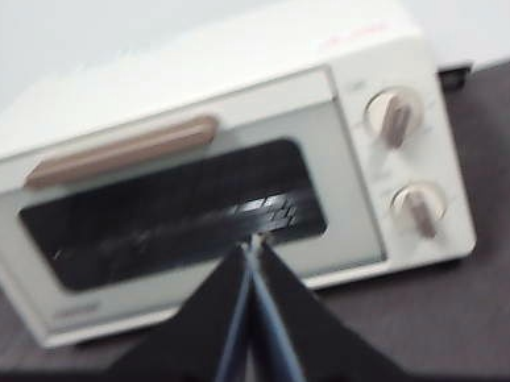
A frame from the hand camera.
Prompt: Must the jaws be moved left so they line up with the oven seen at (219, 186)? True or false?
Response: True.

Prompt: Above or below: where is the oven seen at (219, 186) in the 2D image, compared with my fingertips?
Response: Above.

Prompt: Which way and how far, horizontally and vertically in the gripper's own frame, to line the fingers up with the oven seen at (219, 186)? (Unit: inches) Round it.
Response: left by 1 and down by 4

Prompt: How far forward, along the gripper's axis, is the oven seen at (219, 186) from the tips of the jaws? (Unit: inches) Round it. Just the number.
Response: 11

